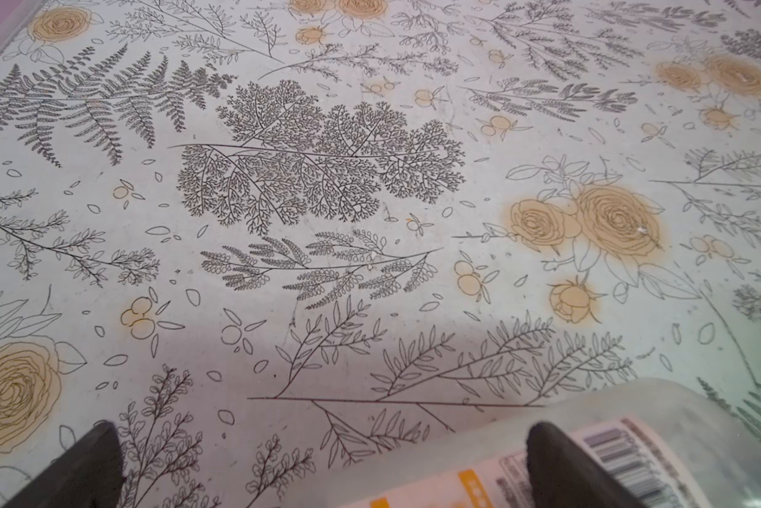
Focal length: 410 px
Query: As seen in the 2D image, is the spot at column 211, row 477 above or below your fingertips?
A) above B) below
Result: B
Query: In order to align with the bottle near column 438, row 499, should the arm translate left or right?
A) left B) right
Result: B
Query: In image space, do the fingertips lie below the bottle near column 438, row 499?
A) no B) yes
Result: A
